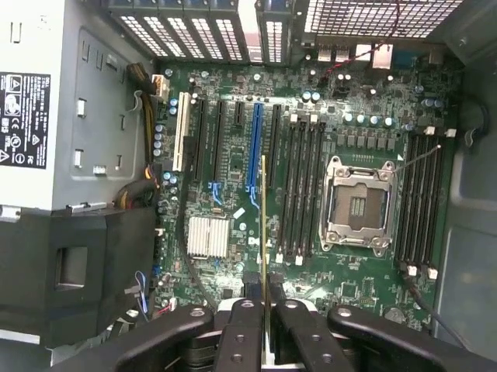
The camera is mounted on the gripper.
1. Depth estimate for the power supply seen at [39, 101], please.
20.7 cm
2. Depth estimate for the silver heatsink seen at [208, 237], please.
33.9 cm
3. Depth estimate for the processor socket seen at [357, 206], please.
32.5 cm
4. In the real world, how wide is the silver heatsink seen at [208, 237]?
4.5 cm
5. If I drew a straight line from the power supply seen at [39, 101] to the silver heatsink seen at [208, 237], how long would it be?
20.0 cm
